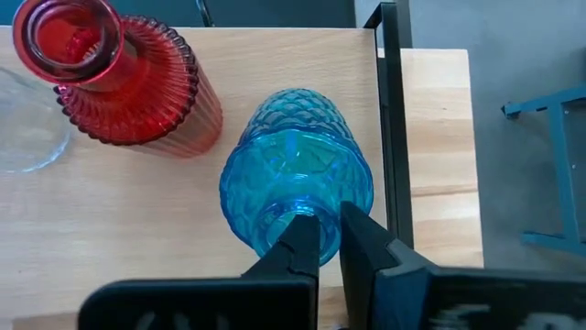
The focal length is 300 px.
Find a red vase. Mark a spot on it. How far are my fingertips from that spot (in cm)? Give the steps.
Where the fingertips would meet: at (327, 215), depth ≈ 10.9 cm
Red vase: at (137, 99), depth ≈ 11.3 cm
Forward = object depth − fingertip depth = 11.3 − 10.9 = 0.4 cm
Right of the fingertips ≈ -7.2 cm
Down from the fingertips ≈ -4.4 cm
Distance = √(forward² + right² + down²) = √(0.4² + (-7.2)² + (-4.4)²) = 8.4 cm
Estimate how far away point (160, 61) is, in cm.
11.7
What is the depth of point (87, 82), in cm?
8.9
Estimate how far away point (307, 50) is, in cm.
22.5
